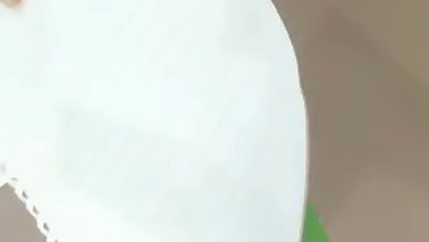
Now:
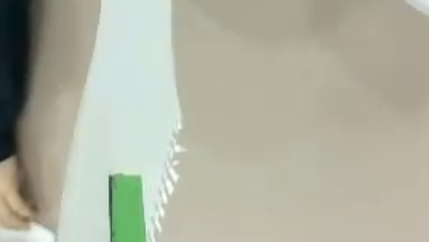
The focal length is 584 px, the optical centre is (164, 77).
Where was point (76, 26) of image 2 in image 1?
out of view
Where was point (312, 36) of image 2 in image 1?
out of view
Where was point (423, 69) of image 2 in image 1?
out of view
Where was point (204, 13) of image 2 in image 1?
out of view
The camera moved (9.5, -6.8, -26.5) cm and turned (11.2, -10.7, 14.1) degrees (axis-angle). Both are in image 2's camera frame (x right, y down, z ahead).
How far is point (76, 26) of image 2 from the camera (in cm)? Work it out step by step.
Match in image 1: out of view, so can't triangulate
Depth by eye ≈ 59.9 cm
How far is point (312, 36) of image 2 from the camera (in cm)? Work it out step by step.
Match in image 1: out of view, so can't triangulate
Depth by eye ≈ 45.9 cm
